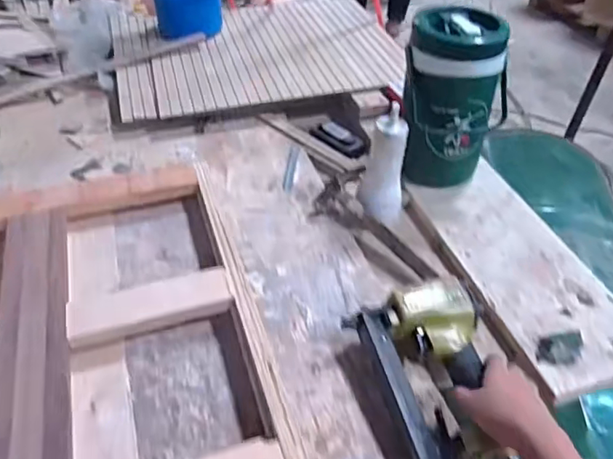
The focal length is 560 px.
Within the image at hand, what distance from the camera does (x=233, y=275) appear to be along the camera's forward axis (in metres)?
0.682

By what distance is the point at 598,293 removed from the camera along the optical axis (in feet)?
2.369

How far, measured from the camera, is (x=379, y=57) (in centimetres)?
110.4

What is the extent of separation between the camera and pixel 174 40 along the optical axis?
116.4 centimetres

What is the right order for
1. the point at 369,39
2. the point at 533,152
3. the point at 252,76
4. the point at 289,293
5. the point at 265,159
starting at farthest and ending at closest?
the point at 533,152
the point at 369,39
the point at 252,76
the point at 265,159
the point at 289,293

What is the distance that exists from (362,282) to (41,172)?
0.547m

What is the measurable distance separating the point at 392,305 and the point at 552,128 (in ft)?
6.949

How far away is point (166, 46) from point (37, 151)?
14.22 inches

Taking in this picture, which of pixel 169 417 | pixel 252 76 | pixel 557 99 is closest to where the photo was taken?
pixel 169 417

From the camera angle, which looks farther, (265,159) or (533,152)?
(533,152)

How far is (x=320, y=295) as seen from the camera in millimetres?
721

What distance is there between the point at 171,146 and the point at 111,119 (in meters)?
0.133

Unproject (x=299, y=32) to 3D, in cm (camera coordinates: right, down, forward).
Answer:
(-1.5, -43.6, 120.7)

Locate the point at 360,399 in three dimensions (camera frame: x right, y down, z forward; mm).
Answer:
(58, 179, 615)

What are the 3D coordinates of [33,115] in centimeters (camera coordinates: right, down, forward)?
(-49.0, -20.6, 101.0)

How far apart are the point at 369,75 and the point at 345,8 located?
36.9 centimetres

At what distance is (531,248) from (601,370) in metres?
0.192

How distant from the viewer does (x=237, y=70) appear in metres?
1.074

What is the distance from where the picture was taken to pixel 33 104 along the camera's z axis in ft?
3.388

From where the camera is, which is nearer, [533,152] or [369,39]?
[369,39]

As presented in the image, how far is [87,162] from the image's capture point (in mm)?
922

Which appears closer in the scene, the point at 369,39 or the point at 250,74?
the point at 250,74

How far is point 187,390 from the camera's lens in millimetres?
624
